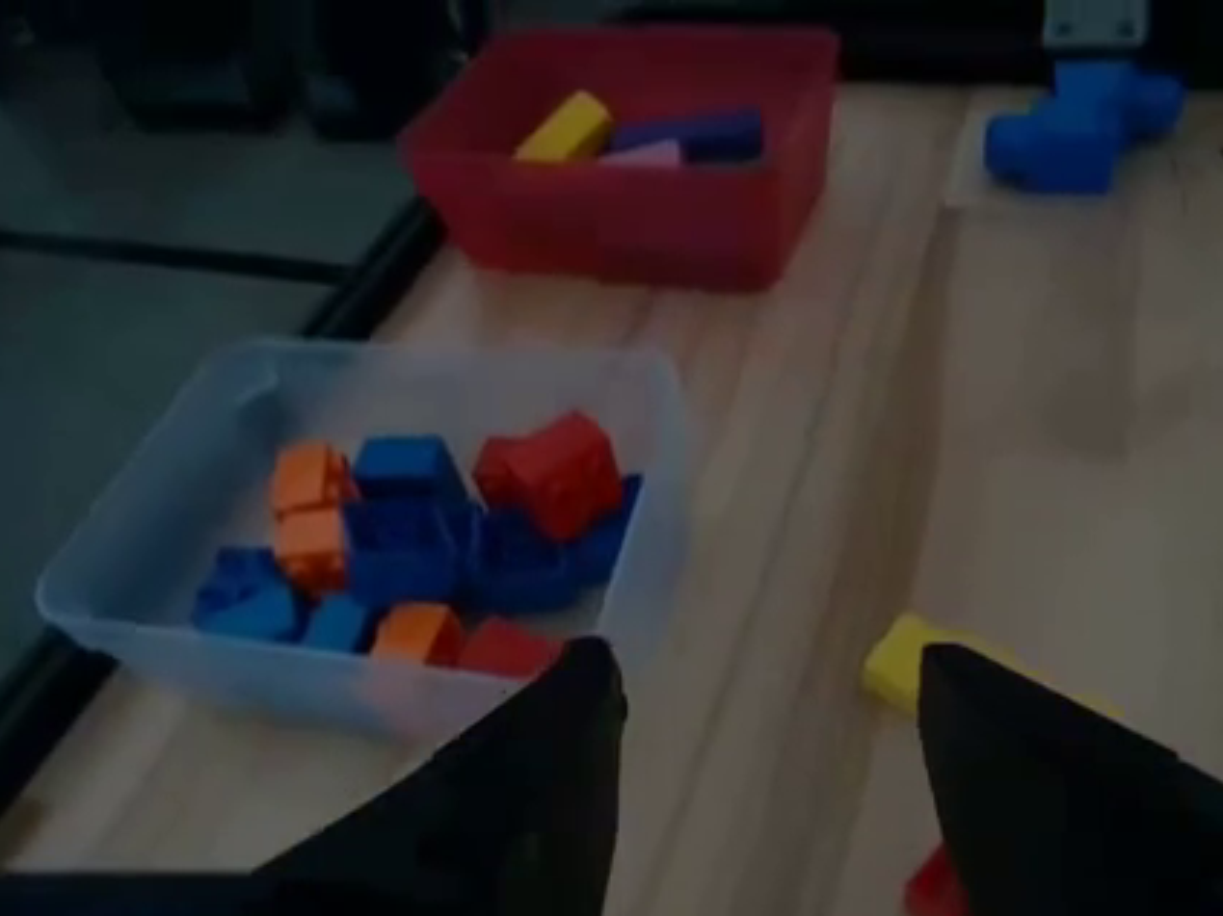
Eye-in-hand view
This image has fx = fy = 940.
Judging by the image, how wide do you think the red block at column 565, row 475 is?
3.4 centimeters

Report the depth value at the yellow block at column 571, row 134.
47.6 centimeters

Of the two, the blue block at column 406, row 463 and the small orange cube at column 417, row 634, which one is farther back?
the blue block

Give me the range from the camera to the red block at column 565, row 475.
30.5 centimeters

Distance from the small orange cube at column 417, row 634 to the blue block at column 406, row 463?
7.9 centimeters

